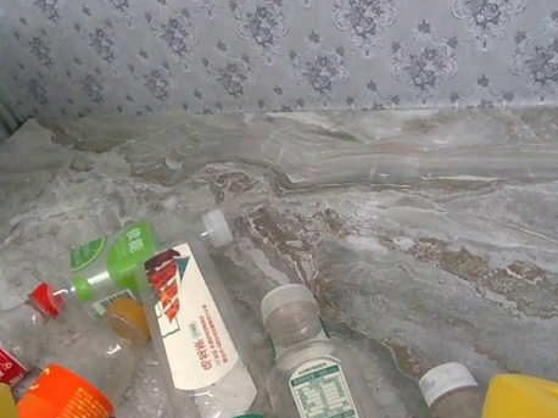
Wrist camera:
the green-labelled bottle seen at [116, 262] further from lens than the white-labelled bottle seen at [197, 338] Yes.
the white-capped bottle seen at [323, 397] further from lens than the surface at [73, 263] No.
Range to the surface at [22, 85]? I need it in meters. ~0.731m.
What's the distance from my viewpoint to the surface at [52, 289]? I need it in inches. ~15.2in.
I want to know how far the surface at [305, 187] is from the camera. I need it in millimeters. ~481mm.
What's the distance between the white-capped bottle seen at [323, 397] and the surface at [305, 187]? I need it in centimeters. ~25.2cm.
